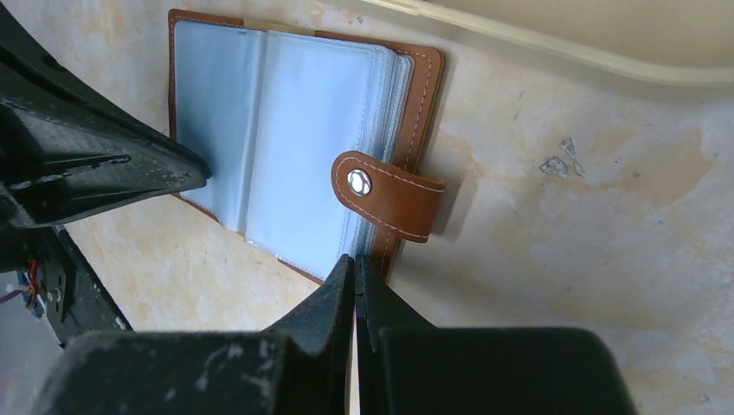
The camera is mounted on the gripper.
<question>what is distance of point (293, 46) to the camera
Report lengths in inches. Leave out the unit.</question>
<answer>5.9</answer>
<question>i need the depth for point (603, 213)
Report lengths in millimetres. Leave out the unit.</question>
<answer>106</answer>
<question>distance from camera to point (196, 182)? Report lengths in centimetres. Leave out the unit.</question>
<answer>19.2</answer>
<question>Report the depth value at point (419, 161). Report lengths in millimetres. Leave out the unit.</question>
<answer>136</answer>
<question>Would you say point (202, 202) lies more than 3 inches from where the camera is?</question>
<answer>Yes.</answer>
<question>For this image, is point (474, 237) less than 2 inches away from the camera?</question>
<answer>No.</answer>
